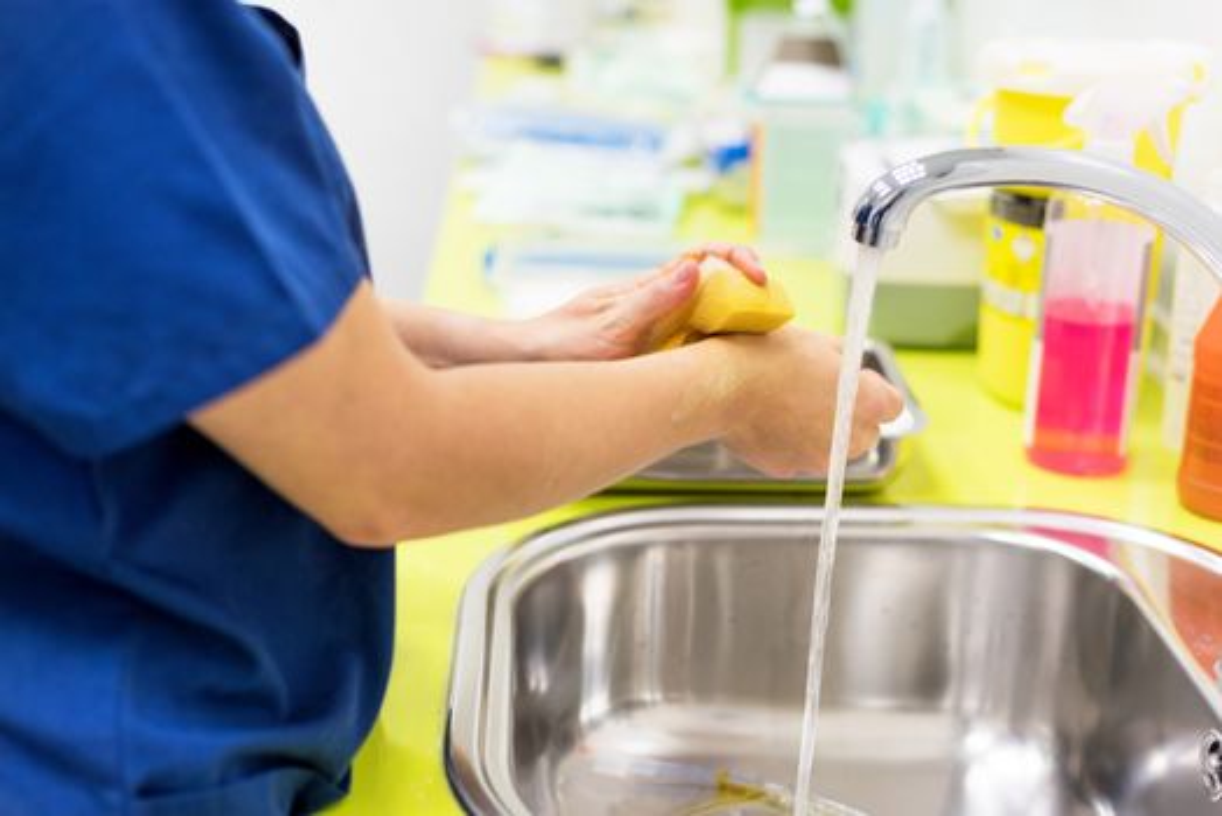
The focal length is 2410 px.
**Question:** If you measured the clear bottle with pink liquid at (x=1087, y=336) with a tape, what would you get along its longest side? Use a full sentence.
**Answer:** Judging from the image, the clear bottle with pink liquid at (x=1087, y=336) is about 0.19 m long.

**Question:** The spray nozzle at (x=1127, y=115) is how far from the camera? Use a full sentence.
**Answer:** The photo places the spray nozzle at (x=1127, y=115) at a depth of 1.63 m.

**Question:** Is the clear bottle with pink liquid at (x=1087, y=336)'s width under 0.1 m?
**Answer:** yes

